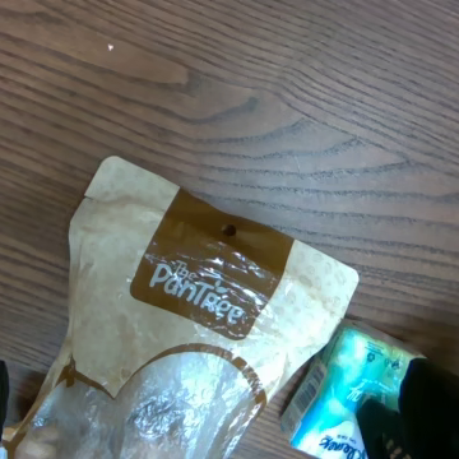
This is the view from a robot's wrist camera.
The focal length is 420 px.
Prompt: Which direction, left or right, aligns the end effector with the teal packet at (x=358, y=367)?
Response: Right

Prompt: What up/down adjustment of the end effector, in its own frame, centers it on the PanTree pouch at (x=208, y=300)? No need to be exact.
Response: Down by 2 inches

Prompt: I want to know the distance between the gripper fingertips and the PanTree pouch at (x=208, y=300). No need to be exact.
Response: 5 inches

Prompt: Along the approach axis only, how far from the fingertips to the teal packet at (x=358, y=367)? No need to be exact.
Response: 4 inches

